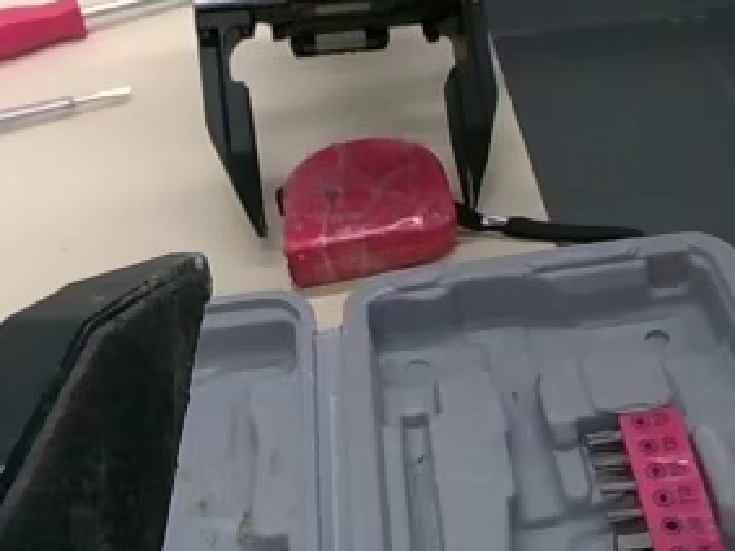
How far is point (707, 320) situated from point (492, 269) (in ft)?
0.21

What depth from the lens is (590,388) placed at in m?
0.27

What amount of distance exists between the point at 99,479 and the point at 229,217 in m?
0.30

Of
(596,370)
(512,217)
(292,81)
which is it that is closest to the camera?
(596,370)

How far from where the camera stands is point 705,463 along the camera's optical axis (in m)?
0.25

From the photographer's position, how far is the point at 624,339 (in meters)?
0.29

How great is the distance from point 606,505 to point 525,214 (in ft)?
0.39

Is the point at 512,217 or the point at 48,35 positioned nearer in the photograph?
the point at 512,217

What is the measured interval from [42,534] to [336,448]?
20.4 cm

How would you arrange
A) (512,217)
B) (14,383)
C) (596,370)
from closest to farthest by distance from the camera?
(14,383), (596,370), (512,217)

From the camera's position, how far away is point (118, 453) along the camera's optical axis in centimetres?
7.9

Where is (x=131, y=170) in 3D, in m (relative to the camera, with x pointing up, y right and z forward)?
(0.041, -0.090, 0.406)

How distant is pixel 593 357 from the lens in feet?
0.93

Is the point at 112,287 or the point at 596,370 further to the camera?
the point at 596,370

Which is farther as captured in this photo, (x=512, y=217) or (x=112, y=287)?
(x=512, y=217)

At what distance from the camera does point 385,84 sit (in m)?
0.42

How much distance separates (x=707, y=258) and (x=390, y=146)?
12.1 cm

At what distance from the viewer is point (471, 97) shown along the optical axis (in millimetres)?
340

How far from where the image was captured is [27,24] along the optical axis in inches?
18.68

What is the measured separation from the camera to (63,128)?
0.44 meters

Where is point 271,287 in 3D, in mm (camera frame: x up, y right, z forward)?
(-4, -30, 345)

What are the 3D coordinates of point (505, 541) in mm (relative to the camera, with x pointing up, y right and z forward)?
(-62, 33, 244)

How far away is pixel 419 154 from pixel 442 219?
0.109 feet
